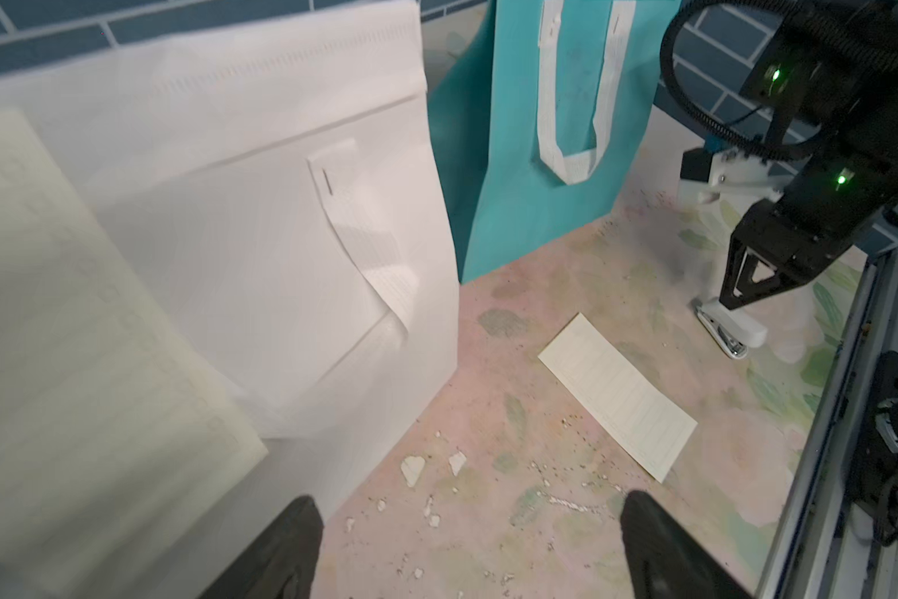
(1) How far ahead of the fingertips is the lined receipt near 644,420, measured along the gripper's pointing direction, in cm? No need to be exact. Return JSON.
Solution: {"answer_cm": 20}
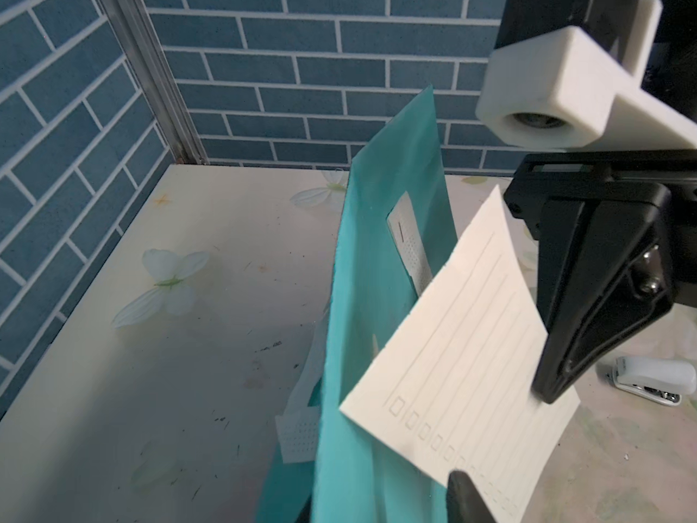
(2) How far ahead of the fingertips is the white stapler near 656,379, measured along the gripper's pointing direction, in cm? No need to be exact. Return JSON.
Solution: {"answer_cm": 19}
